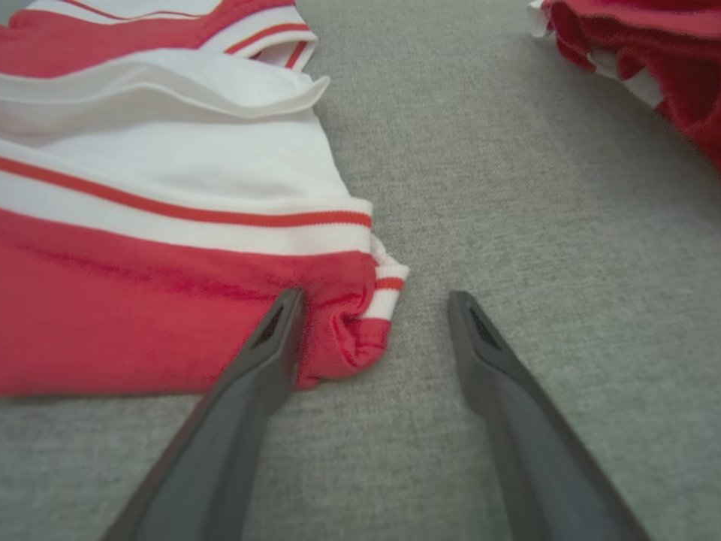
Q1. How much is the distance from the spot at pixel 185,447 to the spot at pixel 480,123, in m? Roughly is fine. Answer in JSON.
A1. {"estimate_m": 0.14}

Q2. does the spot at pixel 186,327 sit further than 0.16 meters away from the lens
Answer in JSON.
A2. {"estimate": false}

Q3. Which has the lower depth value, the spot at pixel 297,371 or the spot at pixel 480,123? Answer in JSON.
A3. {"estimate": "spot at pixel 297,371"}

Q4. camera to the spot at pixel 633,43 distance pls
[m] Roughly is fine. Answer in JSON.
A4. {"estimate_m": 0.13}

